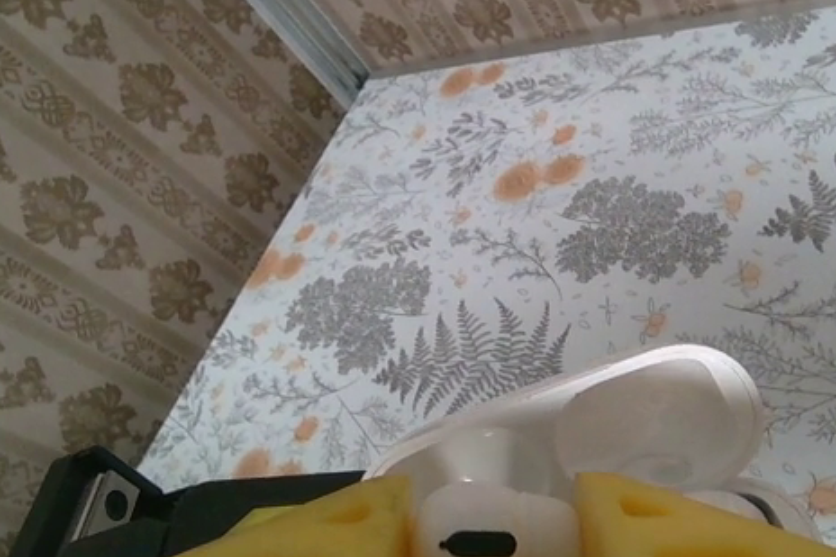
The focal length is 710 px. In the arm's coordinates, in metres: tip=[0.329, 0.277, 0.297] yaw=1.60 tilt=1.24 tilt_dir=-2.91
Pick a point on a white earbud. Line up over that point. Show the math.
White earbud: pixel (481, 545)
Spot straight below the gripper: (495, 509)
Offset right in the image ≈ 0.004 m
Offset up in the image ≈ -0.008 m
Image right, in the arm's axes = (cos(yaw), sin(yaw)) = (cos(1.60), sin(1.60)) = (-0.029, 1.000)
Image up, in the arm's axes = (-sin(yaw), cos(yaw)) = (-1.000, -0.029)
Move = offset right · image right + offset up · image up = 0.004 · (-0.029, 1.000) + (-0.008) · (-1.000, -0.029) = (0.008, 0.004) m
Goal = tip + move = (0.329, 0.277) + (0.008, 0.004) = (0.337, 0.281) m
Distance to move = √(0.008² + 0.004²) = 0.009 m
Lined up already (within 0.02 m)? 0.009 < 0.02, so yes
